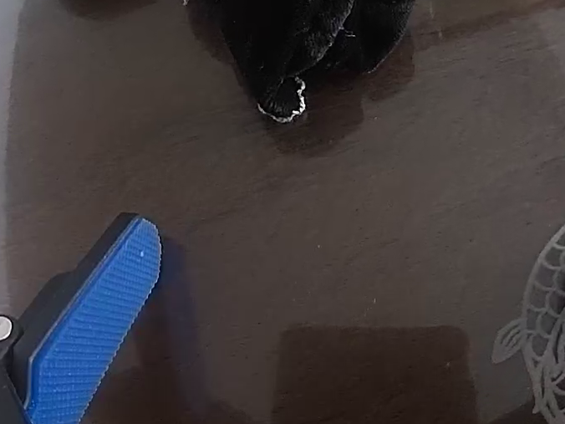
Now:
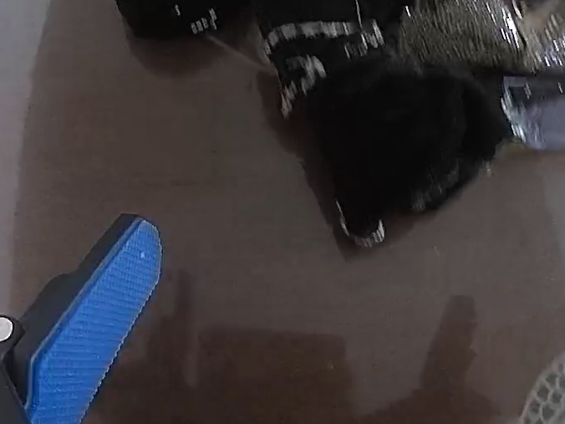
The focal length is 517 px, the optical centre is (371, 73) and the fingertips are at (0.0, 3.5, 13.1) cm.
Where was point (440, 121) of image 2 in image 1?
out of view
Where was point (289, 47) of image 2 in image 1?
out of view
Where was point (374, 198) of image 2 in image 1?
[263, 53]
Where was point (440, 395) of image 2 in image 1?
[405, 296]
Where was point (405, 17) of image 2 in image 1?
out of view
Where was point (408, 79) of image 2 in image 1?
out of view
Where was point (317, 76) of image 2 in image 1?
out of view
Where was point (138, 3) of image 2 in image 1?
out of view
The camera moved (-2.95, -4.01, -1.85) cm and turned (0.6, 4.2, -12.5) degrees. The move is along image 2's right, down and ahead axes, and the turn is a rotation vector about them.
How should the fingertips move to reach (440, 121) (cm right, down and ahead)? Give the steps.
In image 1: out of view, so can't triangulate
Depth by eye ≈ 13.0 cm
Right of the camera = (x - centre x) × depth / focal length = (440 - 371) × 13.0 / 517 = 1.7 cm
Down from the camera = (y - centre y) × depth / focal length = (121 - 73) × 13.0 / 517 = 1.2 cm
Offset = (right, down, depth) - fingertips = (1.7, 1.2, 13.0) - (0.0, 3.5, 13.1) = (1.7, -2.3, -0.1) cm
Between the fingers? no
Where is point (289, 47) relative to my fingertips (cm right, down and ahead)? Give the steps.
In image 1: out of view, so can't triangulate
Depth by eye ≈ 14.1 cm
Right of the camera = (x - centre x) × depth / focal length = (289 - 371) × 14.1 / 517 = -2.2 cm
Down from the camera = (y - centre y) × depth / focal length = (47 - 73) × 14.1 / 517 = -0.7 cm
Offset = (right, down, depth) - fingertips = (-2.2, -0.7, 14.1) - (0.0, 3.5, 13.1) = (-2.2, -4.2, 1.0) cm
Between the fingers? no
